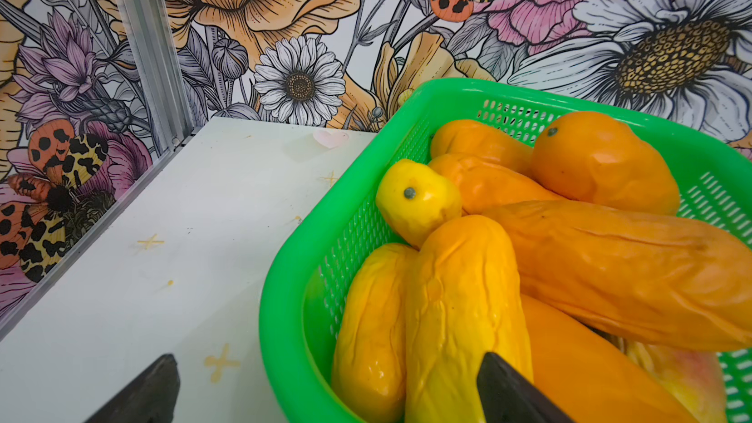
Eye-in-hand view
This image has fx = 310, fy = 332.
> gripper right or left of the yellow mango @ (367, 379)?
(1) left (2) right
1
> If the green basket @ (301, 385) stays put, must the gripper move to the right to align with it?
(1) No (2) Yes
1
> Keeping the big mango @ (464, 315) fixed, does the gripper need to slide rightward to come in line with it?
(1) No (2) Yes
2
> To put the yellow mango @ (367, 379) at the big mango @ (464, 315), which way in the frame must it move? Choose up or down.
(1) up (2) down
1
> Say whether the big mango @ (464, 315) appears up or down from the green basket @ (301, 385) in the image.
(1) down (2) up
2
